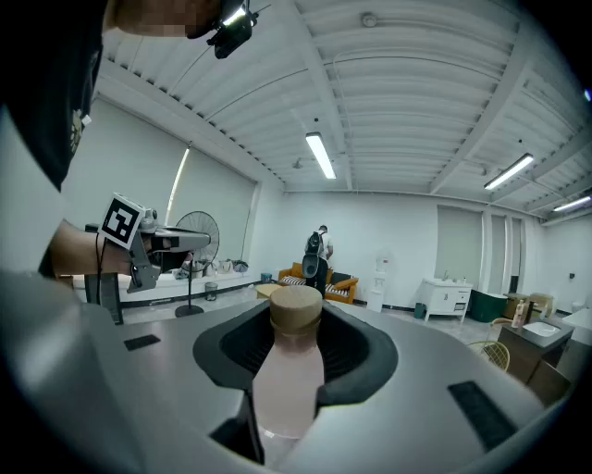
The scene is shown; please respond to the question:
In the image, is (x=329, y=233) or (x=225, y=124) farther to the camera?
(x=329, y=233)

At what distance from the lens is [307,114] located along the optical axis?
5.005ft

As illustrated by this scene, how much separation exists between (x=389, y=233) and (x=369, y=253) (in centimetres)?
65.6

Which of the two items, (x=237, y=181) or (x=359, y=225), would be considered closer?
(x=237, y=181)

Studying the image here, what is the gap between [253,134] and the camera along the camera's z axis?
6.666ft

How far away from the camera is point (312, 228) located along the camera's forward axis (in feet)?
12.21

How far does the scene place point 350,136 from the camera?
5.919 ft

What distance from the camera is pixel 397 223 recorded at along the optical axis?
285.1 cm

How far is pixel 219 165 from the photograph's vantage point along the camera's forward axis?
2.41 metres

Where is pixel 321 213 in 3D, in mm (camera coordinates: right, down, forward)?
(631, -508, 3677)

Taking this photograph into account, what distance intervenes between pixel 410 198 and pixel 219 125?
164.04 inches

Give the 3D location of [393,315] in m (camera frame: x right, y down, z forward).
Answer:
(1.980, 1.710, 2.323)

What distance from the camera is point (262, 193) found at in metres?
3.29

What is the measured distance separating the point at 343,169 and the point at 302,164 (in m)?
0.88

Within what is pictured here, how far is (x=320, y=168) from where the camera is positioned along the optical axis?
294.9 centimetres

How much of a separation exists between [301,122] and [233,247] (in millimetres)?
2747

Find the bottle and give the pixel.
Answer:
(289, 376)

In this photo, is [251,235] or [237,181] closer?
[237,181]
